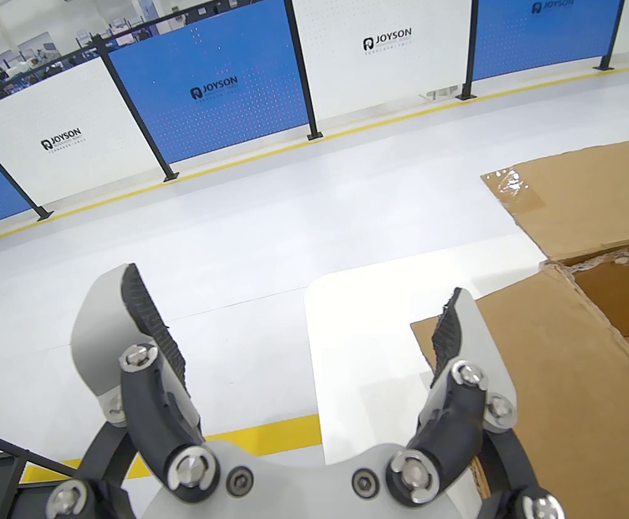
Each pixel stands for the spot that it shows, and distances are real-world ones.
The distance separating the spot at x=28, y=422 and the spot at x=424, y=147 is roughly 9.5 ft.
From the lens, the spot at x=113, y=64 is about 7.3 ft away.
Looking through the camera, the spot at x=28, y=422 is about 3.8 ft away.
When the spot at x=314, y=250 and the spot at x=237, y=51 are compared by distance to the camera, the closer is the spot at x=314, y=250.
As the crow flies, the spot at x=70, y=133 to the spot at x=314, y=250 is 8.2 ft.
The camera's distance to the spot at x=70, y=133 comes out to 8.0 ft.
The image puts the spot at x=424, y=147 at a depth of 7.6 ft.
